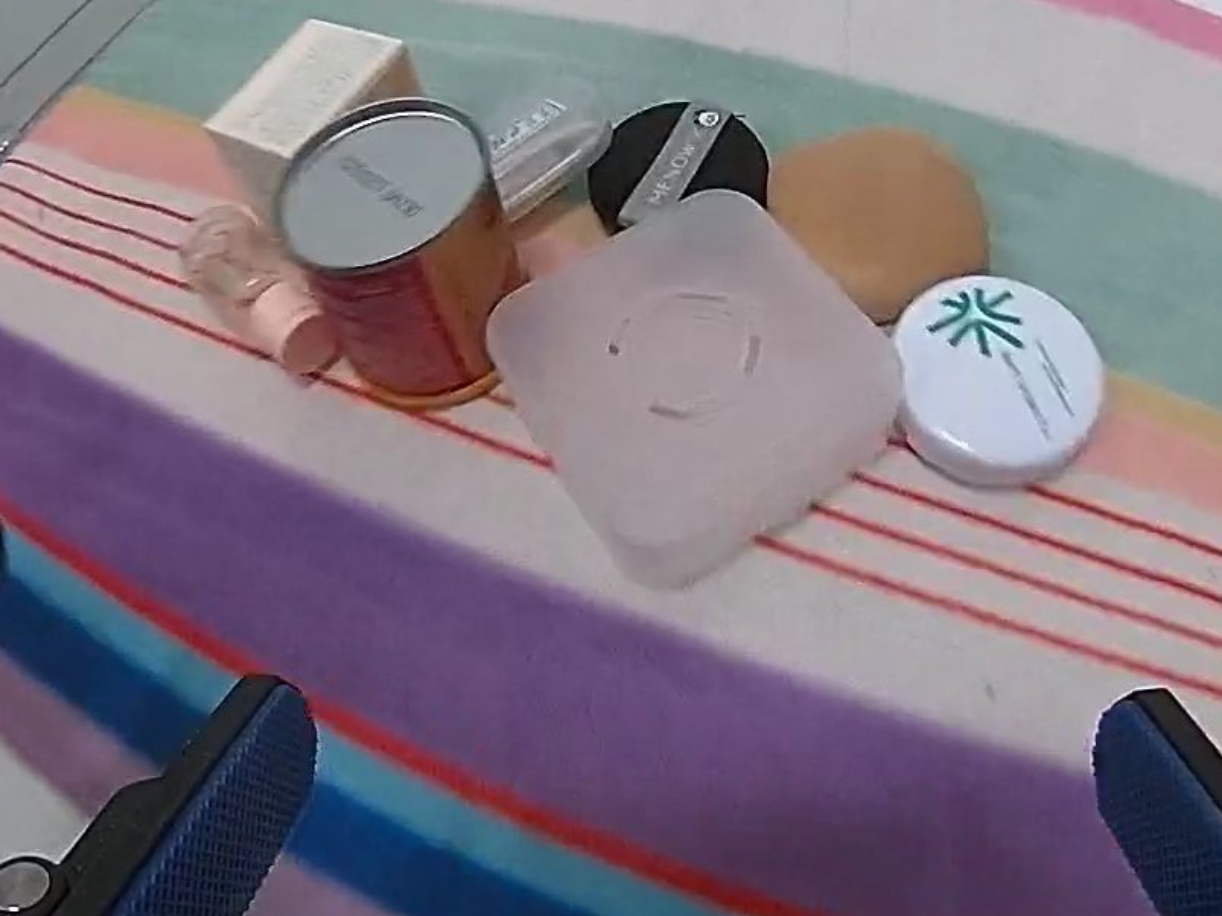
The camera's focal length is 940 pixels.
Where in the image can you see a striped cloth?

(696, 620)

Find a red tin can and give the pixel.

(399, 254)

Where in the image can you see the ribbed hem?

There isn't a ribbed hem in this view.

